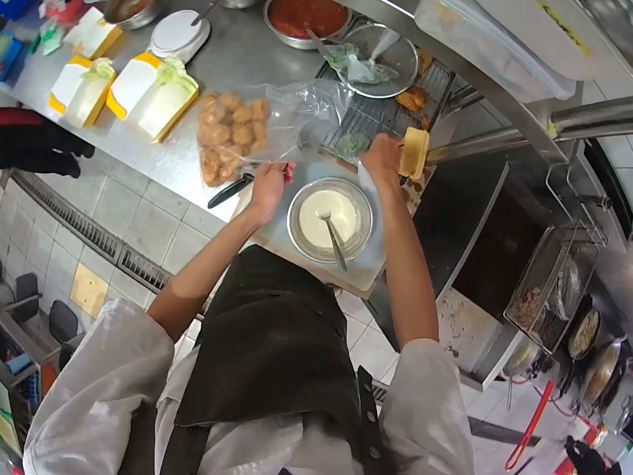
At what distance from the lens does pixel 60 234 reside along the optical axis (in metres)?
1.36

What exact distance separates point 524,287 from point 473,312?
195mm

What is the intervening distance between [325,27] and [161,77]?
401 mm

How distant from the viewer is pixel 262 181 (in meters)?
0.48

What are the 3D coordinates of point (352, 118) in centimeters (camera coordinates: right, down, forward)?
(8.4, -28.0, 63.0)

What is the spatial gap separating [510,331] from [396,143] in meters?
0.77

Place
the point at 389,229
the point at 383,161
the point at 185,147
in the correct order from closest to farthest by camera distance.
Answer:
1. the point at 389,229
2. the point at 383,161
3. the point at 185,147

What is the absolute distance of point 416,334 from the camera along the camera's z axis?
1.254 ft

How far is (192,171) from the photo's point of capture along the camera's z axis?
0.60m

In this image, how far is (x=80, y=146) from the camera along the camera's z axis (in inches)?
50.68

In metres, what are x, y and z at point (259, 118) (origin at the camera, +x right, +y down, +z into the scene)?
(-0.123, -0.263, 0.586)

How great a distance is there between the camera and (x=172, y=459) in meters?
0.14

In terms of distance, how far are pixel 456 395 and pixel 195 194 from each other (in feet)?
2.10

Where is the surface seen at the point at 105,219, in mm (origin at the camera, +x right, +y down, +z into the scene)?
(-1332, -142, 1453)

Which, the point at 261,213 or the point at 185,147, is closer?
the point at 261,213

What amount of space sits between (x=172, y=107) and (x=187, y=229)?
0.99 m

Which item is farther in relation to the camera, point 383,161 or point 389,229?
point 383,161

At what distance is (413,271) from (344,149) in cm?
28.9

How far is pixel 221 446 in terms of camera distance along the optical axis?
0.16m

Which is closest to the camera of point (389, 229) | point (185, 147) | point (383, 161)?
point (389, 229)

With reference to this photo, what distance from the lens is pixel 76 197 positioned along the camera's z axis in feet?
4.59

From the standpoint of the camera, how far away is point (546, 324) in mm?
908
